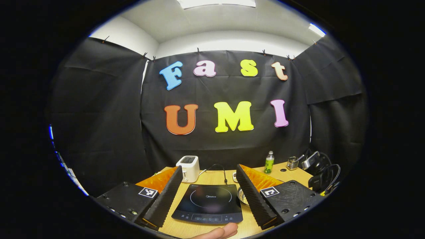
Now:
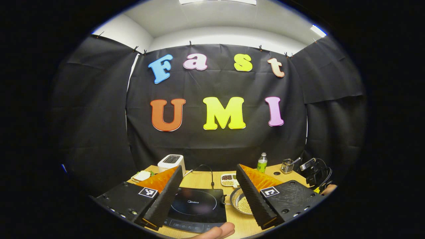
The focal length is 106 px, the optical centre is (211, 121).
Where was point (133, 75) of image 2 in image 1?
[145, 81]
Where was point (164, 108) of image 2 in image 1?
[177, 113]
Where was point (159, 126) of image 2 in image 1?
[174, 130]
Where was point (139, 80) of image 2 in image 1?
[151, 86]
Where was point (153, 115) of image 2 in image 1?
[168, 120]
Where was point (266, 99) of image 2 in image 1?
[271, 102]
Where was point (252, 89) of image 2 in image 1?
[259, 93]
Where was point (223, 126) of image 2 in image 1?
[233, 129]
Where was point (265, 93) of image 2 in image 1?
[270, 96]
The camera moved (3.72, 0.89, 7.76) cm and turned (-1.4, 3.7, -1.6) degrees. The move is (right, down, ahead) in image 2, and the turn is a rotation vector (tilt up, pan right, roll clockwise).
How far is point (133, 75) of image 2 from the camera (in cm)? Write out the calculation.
Same point in image 1: (145, 81)
Lens distortion: too large to triangulate
Depth by eye ~ 77.7 cm
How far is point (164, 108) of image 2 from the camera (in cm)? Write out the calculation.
Same point in image 1: (177, 113)
Lens distortion: small
Without the rotation = (177, 113) rotated by (1.4, -3.7, 1.6) degrees = (169, 109)
Disparity in x = 169 - 164 = 5 px, too small to triangulate
Depth by eye ~ 82.2 cm
